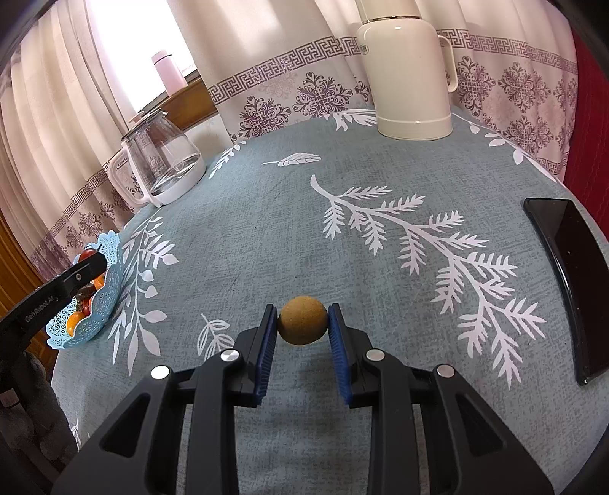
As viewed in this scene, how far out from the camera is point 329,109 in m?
0.487

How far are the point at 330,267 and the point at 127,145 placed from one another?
0.465 metres

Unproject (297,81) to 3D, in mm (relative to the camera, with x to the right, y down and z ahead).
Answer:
(-11, -398, 447)

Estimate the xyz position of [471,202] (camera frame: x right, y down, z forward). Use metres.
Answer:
(0.152, -0.043, 0.168)

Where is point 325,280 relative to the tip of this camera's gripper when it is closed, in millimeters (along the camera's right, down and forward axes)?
(15, -16, 39)

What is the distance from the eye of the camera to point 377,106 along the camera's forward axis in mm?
296

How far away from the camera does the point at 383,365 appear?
0.229 feet

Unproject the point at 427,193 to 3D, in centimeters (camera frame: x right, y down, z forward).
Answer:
(11.8, -5.4, 19.4)

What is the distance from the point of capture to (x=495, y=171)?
0.179m

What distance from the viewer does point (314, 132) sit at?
39.7cm

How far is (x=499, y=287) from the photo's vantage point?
112mm

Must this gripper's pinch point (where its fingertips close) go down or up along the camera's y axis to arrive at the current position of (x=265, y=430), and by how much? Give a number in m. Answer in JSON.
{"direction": "down", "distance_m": 0.067}

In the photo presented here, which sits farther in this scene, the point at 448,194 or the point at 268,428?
the point at 448,194

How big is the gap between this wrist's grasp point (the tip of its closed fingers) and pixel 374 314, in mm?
44

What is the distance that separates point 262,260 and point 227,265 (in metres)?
0.041

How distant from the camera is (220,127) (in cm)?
56.5

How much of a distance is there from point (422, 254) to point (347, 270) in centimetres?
5.7

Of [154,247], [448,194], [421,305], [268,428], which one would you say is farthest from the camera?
[154,247]

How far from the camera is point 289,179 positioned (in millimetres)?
288

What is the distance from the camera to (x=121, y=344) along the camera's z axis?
0.190 metres

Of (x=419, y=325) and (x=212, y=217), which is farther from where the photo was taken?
(x=212, y=217)

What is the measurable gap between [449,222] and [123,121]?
2.740 feet

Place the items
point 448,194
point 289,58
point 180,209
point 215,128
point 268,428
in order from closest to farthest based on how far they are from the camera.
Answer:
point 268,428 < point 448,194 < point 180,209 < point 289,58 < point 215,128

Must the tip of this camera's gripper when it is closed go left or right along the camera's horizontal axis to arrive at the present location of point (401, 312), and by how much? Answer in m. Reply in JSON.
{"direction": "right", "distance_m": 0.059}

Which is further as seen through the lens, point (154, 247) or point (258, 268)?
point (154, 247)

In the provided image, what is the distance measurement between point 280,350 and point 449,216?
0.549 feet

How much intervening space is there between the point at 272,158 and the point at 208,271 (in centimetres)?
23.0
